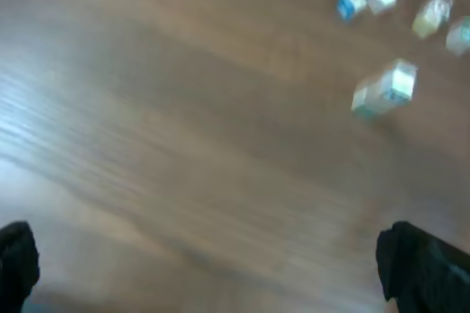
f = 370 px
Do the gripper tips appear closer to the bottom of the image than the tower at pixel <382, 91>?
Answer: yes
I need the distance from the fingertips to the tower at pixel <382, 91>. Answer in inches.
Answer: 17.6 inches
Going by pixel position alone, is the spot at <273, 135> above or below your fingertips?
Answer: above
